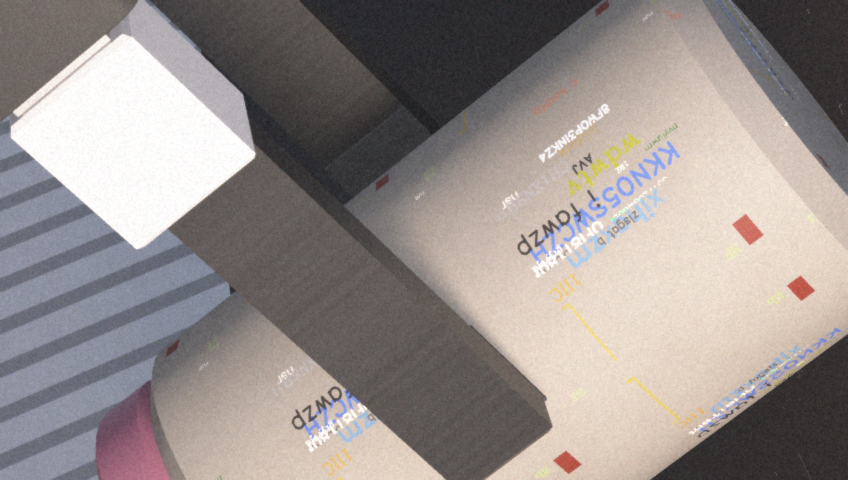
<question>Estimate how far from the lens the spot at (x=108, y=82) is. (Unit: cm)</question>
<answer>43.7</answer>
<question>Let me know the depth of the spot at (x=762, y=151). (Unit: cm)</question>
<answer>49.7</answer>
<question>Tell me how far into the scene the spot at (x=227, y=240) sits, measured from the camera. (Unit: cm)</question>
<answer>46.9</answer>
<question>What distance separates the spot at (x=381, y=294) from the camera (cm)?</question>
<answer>48.0</answer>
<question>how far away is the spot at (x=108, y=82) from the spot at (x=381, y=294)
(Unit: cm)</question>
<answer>6.9</answer>
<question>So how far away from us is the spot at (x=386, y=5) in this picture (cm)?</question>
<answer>85.6</answer>
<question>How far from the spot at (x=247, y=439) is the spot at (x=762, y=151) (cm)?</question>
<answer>11.2</answer>
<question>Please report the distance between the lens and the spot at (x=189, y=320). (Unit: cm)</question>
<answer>223.1</answer>
